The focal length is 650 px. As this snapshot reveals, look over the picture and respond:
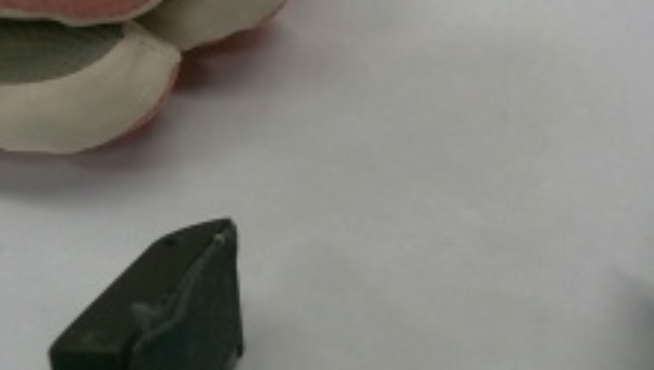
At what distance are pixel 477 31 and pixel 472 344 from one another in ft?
0.242

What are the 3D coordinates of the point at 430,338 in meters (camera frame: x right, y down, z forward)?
(0.019, 0.028, 0.113)

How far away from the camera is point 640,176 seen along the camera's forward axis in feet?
0.365

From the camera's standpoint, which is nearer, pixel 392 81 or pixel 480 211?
pixel 480 211

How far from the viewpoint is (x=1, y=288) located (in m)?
0.109

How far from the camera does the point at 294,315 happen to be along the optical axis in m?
0.100

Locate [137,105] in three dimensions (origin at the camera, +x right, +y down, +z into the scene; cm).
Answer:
(-3.4, -1.4, 12.3)

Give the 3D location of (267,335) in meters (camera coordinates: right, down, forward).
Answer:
(-0.009, 0.023, 0.098)

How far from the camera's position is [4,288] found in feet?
0.359

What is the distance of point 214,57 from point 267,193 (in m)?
0.045

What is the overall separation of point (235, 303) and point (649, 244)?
6.8cm

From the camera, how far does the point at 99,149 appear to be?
0.140 m

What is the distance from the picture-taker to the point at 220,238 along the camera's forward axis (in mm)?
89

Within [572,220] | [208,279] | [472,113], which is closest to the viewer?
[208,279]

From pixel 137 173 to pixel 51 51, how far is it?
2.8cm

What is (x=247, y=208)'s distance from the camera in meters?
0.118

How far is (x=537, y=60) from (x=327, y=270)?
65mm

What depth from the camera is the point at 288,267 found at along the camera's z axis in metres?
0.104

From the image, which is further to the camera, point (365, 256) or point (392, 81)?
point (392, 81)

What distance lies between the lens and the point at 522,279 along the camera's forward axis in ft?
0.383

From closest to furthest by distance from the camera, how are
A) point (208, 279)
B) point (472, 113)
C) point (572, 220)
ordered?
point (208, 279) < point (572, 220) < point (472, 113)

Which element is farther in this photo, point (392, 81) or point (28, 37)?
point (392, 81)
